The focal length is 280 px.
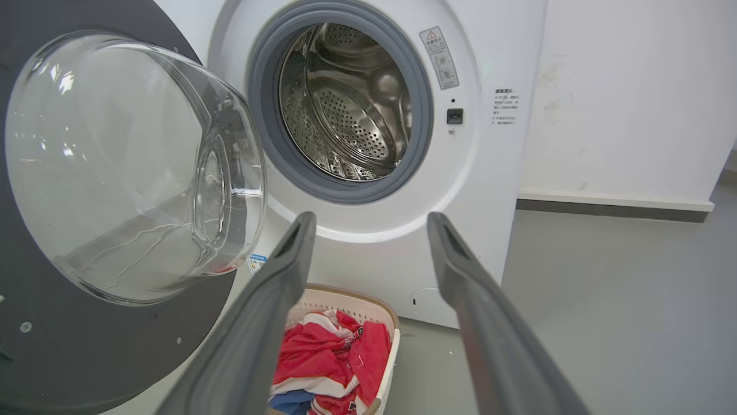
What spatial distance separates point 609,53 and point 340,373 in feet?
3.41

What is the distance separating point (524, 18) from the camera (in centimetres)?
32.1

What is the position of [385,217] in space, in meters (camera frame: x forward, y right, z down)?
(0.548, 0.038, 0.024)

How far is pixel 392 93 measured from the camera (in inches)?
31.50

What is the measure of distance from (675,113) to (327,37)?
1000 mm

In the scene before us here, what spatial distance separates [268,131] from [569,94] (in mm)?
861

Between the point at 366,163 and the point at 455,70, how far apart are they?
53.3 cm

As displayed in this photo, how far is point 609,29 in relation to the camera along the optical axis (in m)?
0.72

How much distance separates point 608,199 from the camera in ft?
3.02

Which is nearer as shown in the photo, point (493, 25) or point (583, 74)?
point (493, 25)

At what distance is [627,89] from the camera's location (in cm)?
76.8

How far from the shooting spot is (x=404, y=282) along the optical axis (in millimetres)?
595

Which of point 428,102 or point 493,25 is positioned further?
point 428,102

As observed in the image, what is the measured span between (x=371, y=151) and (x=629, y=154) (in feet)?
2.61

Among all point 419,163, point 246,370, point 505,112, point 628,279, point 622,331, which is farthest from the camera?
point 628,279

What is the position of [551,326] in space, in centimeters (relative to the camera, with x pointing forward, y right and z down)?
(63.0, 42.1, 27.7)

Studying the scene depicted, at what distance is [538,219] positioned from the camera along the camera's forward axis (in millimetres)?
978

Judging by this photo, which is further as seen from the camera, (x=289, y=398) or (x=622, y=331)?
(x=622, y=331)

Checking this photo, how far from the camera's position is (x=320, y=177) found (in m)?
0.61

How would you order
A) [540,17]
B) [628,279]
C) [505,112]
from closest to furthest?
[540,17], [505,112], [628,279]

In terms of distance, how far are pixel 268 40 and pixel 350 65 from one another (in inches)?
15.09

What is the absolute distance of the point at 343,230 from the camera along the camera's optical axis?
59.9 cm

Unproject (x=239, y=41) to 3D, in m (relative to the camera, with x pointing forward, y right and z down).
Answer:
(0.480, -0.214, -0.277)
